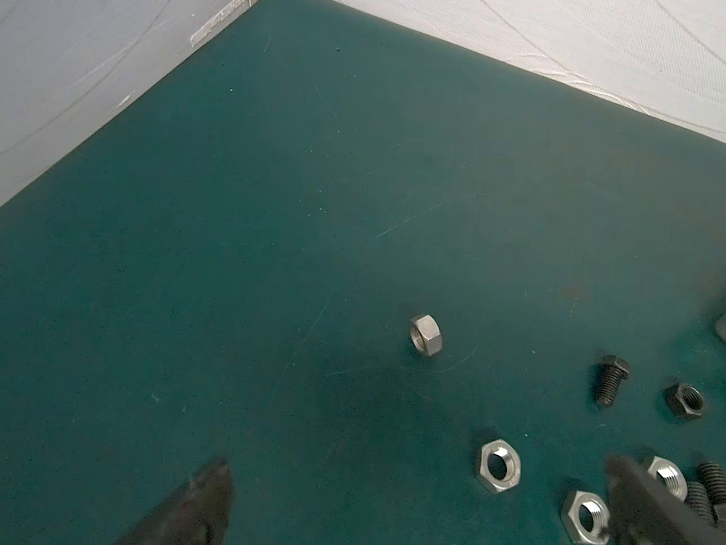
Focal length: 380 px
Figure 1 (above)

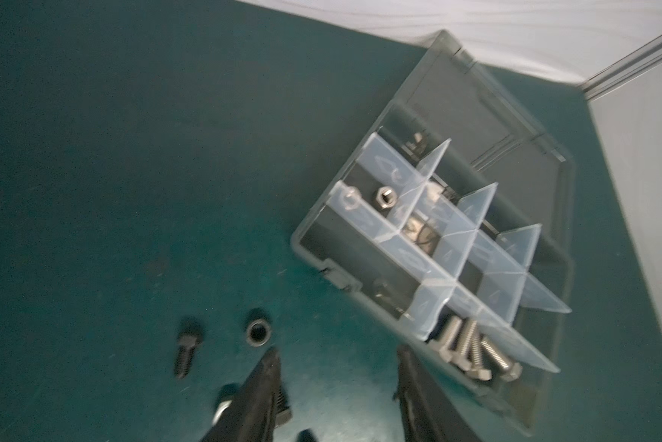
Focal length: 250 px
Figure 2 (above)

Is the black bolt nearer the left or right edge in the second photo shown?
Left
